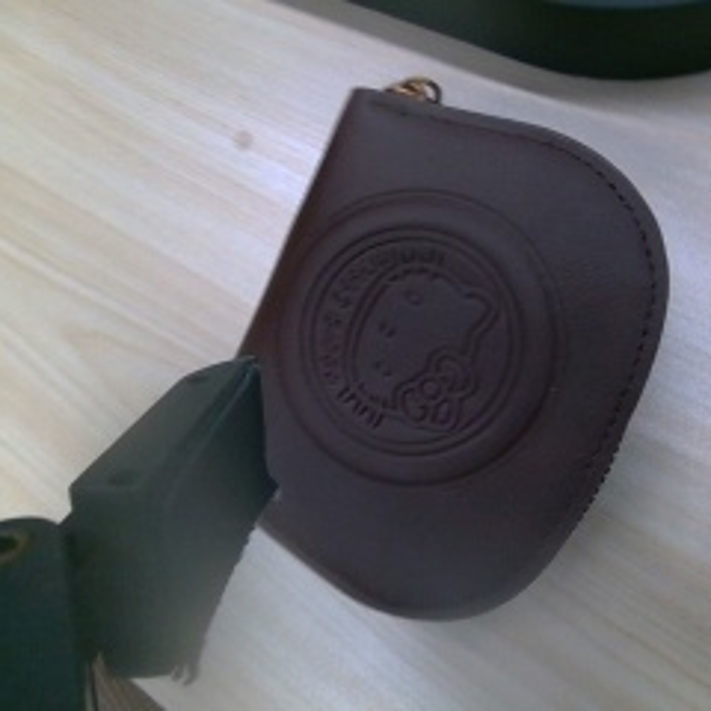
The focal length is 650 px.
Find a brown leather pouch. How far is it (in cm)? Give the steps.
Position in the image: (454, 333)
Endpoints: (348, 592), (542, 130)
Size in pixels = sqrt((542 - 348)**2 + (592 - 130)**2) = 501 px
Real size ~ 10.6 cm
Depth = focal length * real size / size in pixels = 650 * 10.6 / 501 = 13.8 cm
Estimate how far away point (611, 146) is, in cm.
16.4
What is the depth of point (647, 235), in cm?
12.9
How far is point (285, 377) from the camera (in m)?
0.144
